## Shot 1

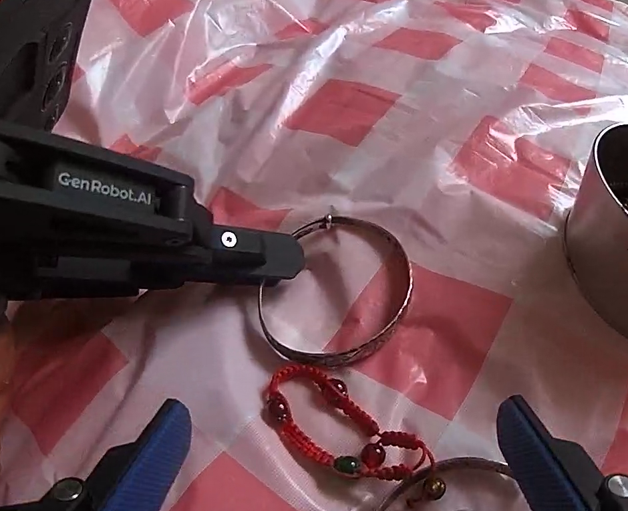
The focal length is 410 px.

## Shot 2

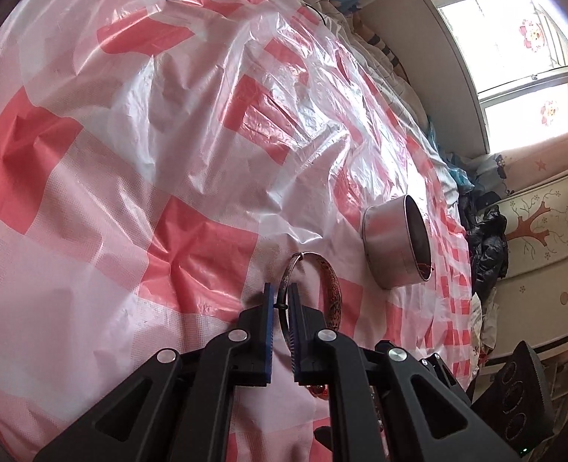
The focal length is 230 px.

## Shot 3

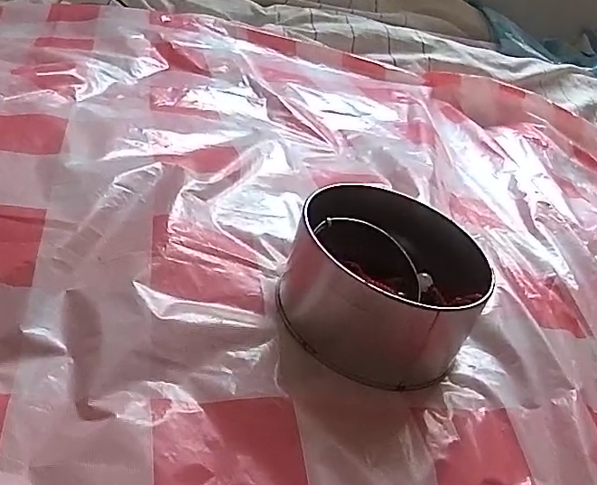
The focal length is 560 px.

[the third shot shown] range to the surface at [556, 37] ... 127.4 cm
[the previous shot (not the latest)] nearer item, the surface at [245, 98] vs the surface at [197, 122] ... the surface at [197, 122]
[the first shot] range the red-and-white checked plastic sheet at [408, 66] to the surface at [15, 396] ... 30.2 cm
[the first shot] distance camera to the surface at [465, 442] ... 11.7 cm
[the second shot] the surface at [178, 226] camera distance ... 10.2 cm
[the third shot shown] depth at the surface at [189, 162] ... 34.6 cm
